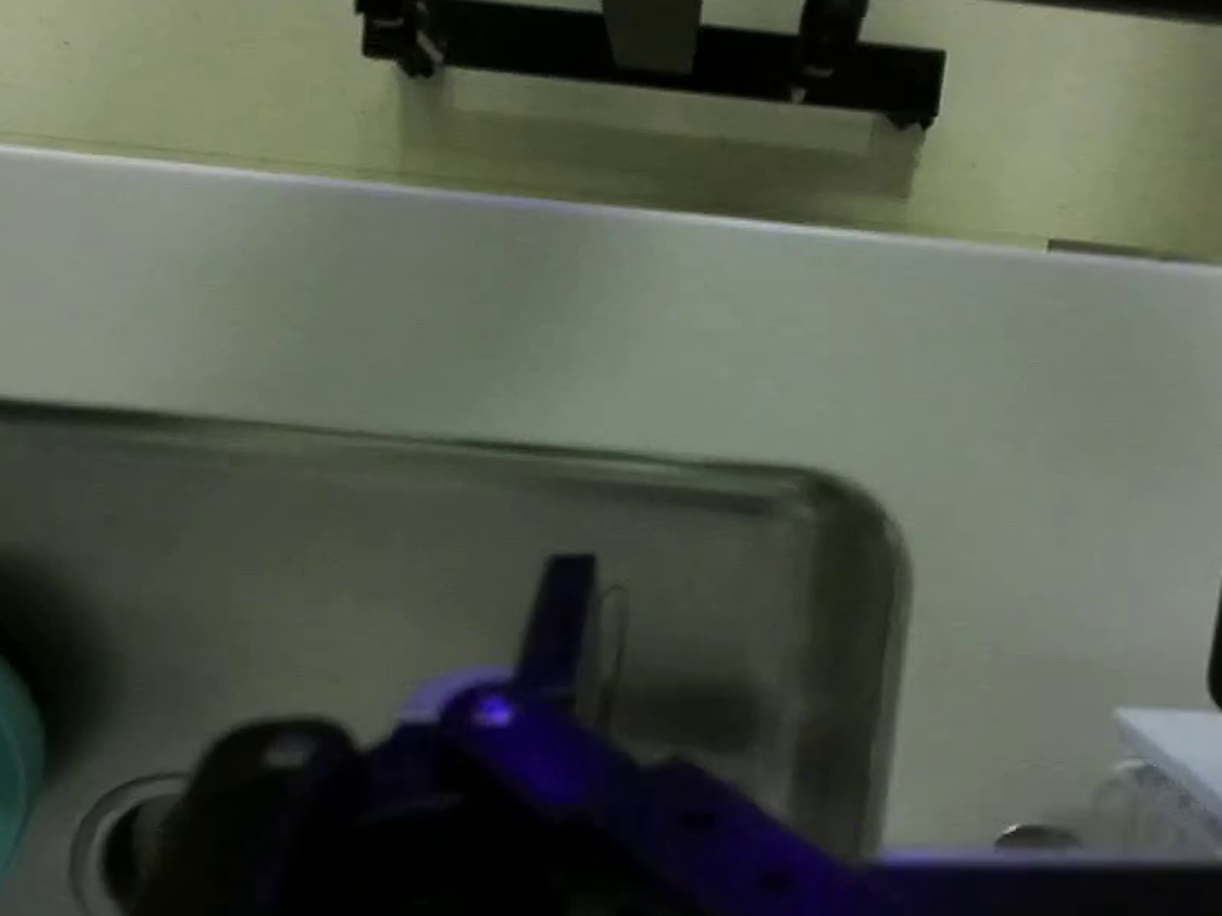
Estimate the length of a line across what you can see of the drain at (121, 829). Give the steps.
Actual size ≈ 8.9 cm
Edge pixels: (86, 913), (144, 777)
Size in the image = √((144 − 86)² + (913 − 777)²) = 148 px
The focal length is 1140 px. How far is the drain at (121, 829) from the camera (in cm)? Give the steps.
Distance from the camera = focal length × actual size / size in the image = 1140 × 8.9 / 148 = 68.6 cm
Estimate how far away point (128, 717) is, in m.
0.632
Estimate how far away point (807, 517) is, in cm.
58.0
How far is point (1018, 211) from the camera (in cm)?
145.4
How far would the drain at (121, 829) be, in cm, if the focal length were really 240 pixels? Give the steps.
Distance from the camera = focal length × actual size / size in the image = 240 × 8.9 / 148 = 14.4 cm
